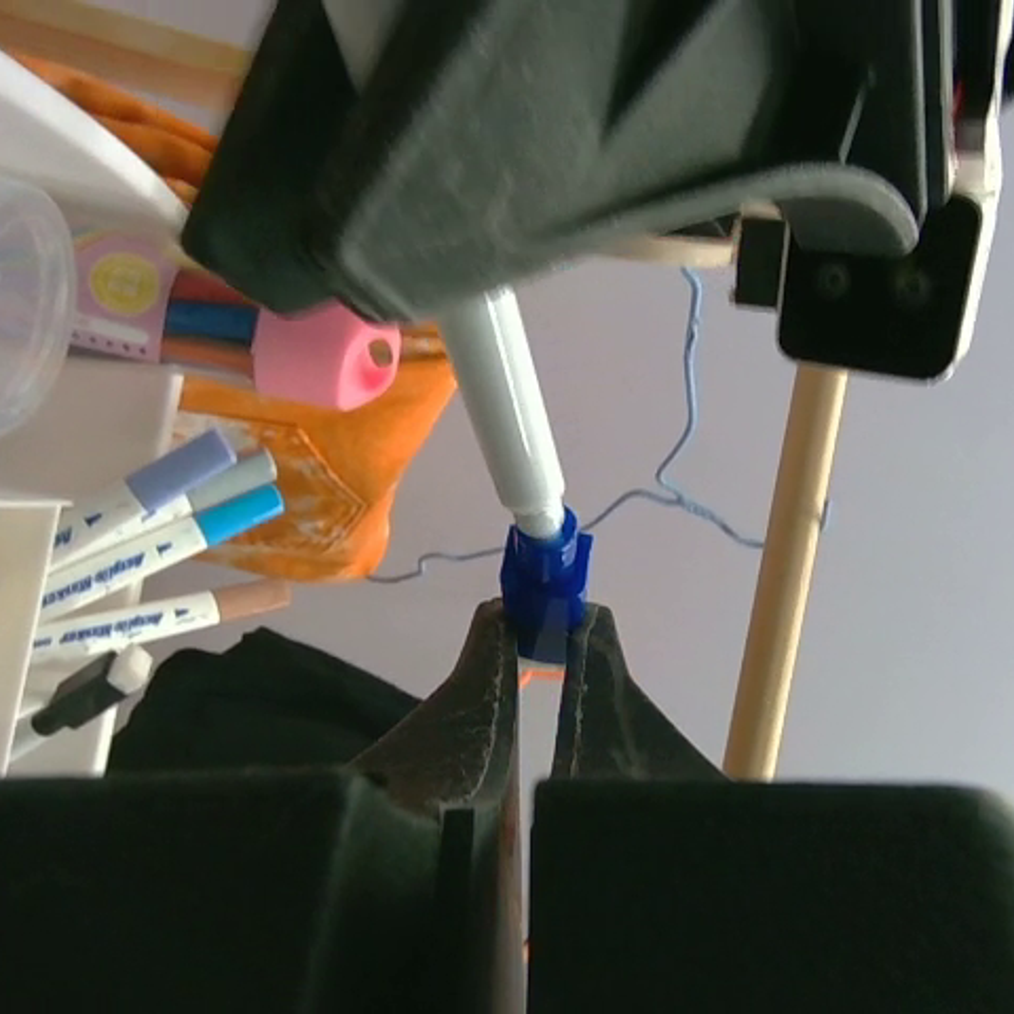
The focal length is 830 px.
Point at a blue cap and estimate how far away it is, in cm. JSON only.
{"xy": [254, 508], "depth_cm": 30.0}
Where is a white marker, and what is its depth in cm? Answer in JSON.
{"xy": [123, 565], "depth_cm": 27.4}
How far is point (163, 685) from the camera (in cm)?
38.4
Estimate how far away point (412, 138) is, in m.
0.064
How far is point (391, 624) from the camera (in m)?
0.674
